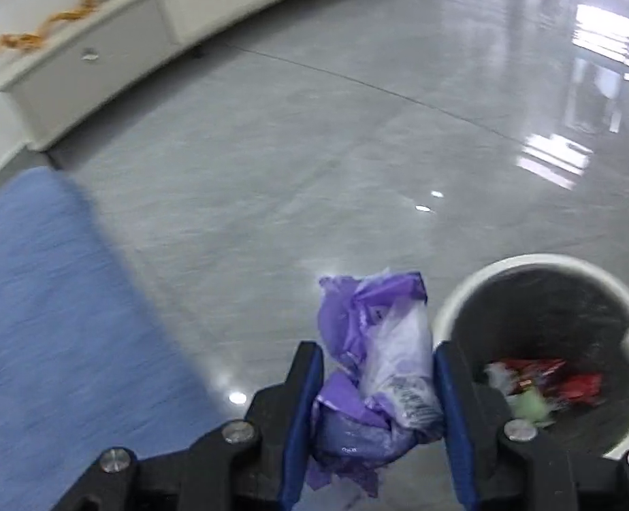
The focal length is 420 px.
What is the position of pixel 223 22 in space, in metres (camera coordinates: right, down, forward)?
(-0.387, -0.902, 1.433)

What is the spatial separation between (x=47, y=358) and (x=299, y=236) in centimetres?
64.9

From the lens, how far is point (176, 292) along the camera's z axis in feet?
2.73

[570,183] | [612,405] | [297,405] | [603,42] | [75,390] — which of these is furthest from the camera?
[603,42]

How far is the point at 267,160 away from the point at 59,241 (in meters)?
0.78

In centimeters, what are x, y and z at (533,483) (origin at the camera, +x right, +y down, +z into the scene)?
(4.0, 4.4, 6.3)

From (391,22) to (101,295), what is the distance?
1556 mm

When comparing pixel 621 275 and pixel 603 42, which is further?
pixel 603 42

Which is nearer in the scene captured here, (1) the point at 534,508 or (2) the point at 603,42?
(1) the point at 534,508

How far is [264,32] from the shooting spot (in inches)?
62.44

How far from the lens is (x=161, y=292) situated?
84.1 centimetres

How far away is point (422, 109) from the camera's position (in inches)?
40.28

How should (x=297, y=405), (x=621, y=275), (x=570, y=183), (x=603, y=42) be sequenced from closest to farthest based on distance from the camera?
(x=297, y=405) < (x=621, y=275) < (x=570, y=183) < (x=603, y=42)

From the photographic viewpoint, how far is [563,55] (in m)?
1.10

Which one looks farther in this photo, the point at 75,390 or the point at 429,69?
the point at 429,69

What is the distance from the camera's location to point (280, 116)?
1135mm

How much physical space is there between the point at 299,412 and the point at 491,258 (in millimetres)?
693

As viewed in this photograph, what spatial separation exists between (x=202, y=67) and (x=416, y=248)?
3.980 ft

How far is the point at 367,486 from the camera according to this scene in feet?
0.36

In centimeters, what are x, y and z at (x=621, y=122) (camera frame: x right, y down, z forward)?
(81.3, -36.1, 85.5)

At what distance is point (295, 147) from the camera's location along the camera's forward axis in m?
1.03

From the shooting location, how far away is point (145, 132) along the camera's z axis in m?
1.27

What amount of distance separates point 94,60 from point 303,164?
885 millimetres
